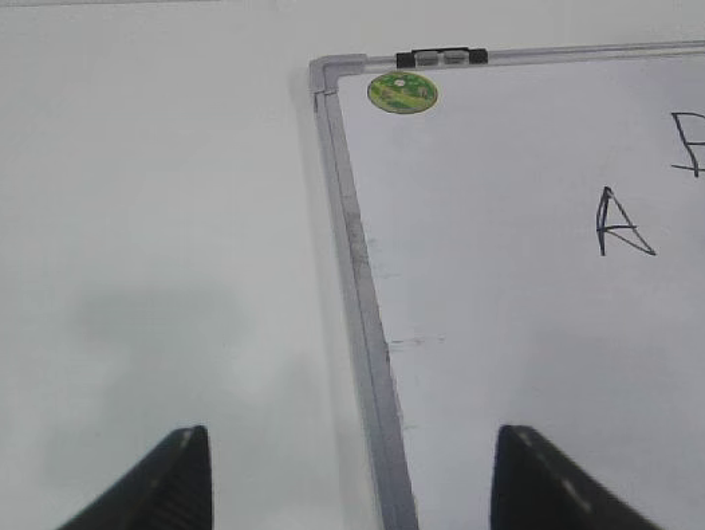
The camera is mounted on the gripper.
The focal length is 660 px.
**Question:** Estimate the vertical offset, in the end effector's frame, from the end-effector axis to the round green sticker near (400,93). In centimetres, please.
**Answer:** up 3.9

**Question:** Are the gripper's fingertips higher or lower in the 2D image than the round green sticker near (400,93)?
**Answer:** lower

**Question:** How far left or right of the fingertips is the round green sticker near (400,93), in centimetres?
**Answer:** right 4.2

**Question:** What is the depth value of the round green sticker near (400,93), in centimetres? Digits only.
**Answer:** 50.9

